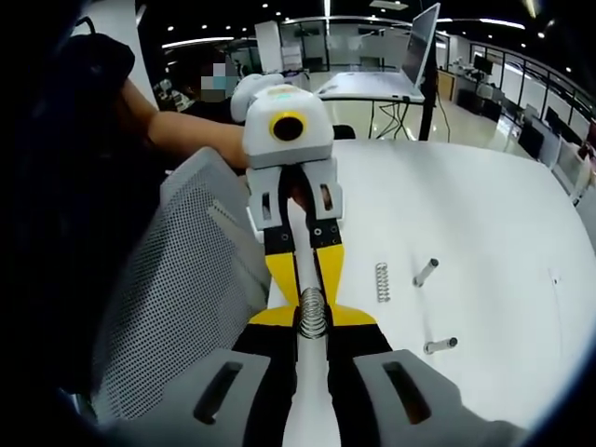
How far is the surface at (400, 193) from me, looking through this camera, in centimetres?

Maybe 34.6 centimetres.

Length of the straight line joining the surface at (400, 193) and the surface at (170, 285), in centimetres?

Somewhere around 39.0 centimetres.

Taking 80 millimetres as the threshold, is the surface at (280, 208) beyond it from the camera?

Yes.

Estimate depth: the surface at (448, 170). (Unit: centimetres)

That's 37.8 centimetres.

